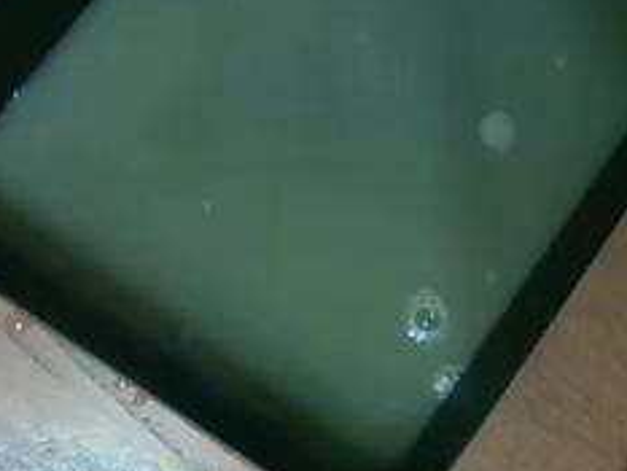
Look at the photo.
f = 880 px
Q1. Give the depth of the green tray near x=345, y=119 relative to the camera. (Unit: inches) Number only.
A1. 12.0

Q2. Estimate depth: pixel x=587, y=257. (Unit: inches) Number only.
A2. 10.9

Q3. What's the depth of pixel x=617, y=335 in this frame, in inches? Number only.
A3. 11.7

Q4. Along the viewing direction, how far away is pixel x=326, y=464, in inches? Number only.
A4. 11.6

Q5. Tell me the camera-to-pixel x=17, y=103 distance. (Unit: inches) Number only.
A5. 12.1

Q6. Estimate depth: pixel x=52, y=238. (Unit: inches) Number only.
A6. 11.9

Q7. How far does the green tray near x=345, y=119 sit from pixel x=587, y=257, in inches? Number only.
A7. 3.7

